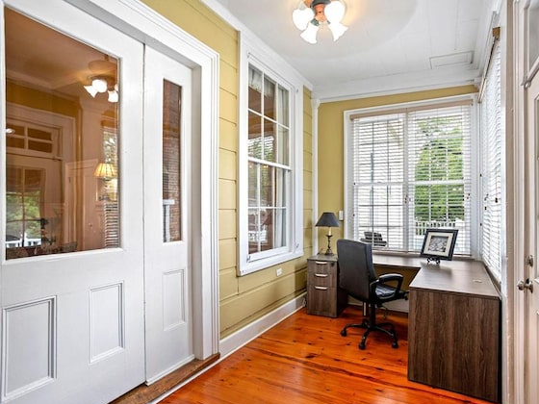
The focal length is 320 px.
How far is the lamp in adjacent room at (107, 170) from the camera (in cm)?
185.8
